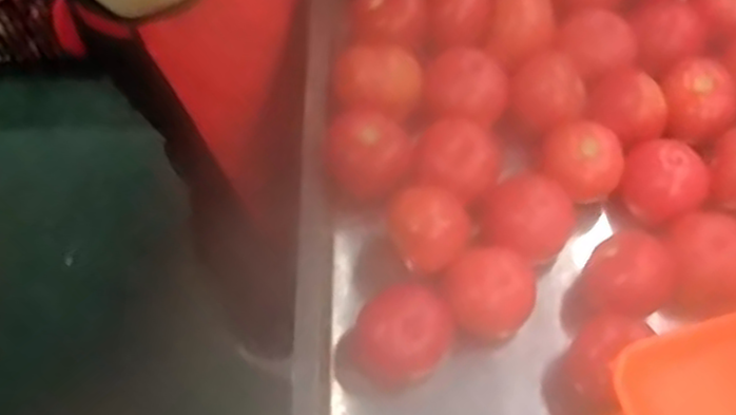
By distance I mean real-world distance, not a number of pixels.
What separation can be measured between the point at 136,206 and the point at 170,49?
0.89 m

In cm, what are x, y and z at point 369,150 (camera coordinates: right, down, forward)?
(0.3, -4.7, 67.4)

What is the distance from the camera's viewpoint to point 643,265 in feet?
1.96

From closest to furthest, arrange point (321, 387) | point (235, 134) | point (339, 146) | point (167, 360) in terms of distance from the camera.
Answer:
point (321, 387) → point (339, 146) → point (235, 134) → point (167, 360)

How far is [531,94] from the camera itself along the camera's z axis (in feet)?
2.32

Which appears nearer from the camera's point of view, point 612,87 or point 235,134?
point 612,87

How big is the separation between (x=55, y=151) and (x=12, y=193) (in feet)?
0.38

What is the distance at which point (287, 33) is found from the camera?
0.85m

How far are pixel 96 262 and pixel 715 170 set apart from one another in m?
1.24

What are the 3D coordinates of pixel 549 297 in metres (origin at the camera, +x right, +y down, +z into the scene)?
(0.157, 0.077, 0.666)

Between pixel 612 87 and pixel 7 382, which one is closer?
pixel 612 87

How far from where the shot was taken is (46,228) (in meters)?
1.60

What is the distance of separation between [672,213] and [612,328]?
0.478 feet

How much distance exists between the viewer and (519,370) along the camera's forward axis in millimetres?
623

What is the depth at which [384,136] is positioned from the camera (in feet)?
2.20

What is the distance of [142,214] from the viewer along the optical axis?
5.207 ft

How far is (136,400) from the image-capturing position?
1.52m

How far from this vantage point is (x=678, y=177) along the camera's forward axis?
650mm

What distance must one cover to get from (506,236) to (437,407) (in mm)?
153

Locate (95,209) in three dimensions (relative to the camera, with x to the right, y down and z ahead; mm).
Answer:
(-520, 7, 1592)

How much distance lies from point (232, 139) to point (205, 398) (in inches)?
31.90

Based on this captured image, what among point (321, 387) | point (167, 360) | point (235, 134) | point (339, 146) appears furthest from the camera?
point (167, 360)

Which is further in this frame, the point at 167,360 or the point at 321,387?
the point at 167,360
